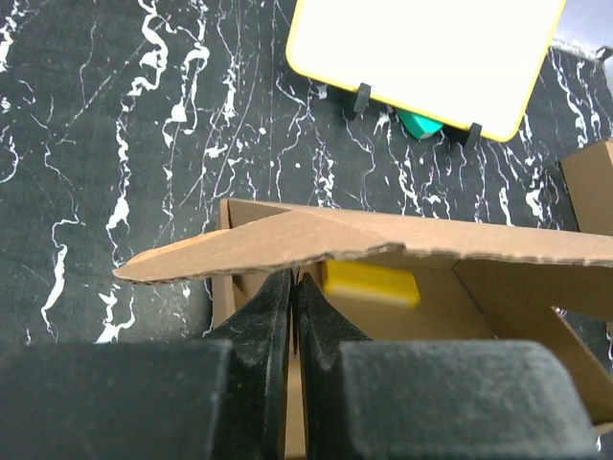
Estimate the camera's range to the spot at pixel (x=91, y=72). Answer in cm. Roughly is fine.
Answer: 33
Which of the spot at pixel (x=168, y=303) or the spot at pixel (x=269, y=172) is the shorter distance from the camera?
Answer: spot at pixel (x=168, y=303)
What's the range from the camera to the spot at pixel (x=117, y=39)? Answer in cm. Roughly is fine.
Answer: 35
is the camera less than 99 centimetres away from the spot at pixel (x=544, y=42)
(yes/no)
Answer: yes
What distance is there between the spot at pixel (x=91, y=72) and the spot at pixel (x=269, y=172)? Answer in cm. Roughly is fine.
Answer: 18
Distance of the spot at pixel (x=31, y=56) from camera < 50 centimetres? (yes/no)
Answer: yes
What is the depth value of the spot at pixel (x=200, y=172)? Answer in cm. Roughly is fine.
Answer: 34
